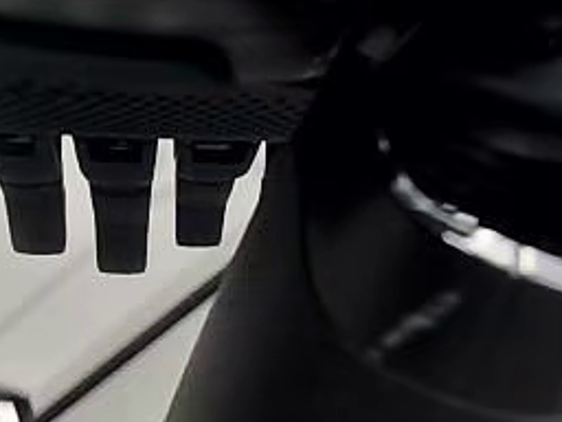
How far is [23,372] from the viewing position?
113.6 cm

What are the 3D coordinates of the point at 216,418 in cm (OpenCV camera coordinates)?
(-0.6, 2.0, 6.3)

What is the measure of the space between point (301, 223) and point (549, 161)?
0.071 ft

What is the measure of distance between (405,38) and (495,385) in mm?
30

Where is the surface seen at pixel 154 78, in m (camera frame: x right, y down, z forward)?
(-0.013, -0.013, 0.068)

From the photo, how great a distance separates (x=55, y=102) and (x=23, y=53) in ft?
0.050

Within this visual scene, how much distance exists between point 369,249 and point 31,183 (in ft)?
0.332

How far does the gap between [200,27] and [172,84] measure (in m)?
0.011

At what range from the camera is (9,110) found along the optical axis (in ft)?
0.258

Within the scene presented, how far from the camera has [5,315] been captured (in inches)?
39.52

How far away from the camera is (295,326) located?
0.058 meters

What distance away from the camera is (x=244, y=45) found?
6.1 cm

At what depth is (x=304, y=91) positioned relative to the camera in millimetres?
71

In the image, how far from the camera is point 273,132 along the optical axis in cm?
8.2

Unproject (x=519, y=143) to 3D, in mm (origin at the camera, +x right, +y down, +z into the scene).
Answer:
(20, -6, 61)

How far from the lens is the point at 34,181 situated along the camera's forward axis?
13.5cm

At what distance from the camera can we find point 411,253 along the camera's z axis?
0.175 feet
